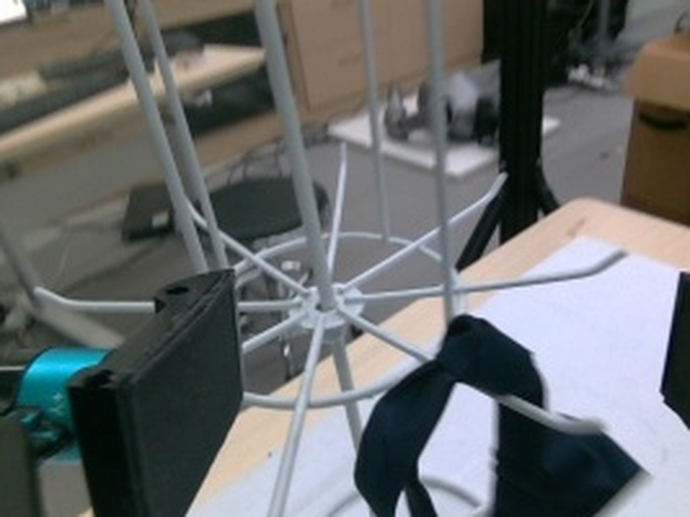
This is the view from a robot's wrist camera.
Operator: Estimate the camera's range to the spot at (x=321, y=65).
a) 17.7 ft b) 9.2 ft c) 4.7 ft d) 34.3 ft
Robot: b) 9.2 ft
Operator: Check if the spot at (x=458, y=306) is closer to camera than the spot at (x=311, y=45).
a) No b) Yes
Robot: b) Yes
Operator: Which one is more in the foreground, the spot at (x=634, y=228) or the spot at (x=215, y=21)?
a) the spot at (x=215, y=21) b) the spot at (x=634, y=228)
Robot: b) the spot at (x=634, y=228)
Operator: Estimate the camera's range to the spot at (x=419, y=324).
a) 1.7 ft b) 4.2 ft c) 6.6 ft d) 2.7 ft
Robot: a) 1.7 ft
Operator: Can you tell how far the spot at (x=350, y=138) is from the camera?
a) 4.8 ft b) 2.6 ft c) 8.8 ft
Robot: c) 8.8 ft
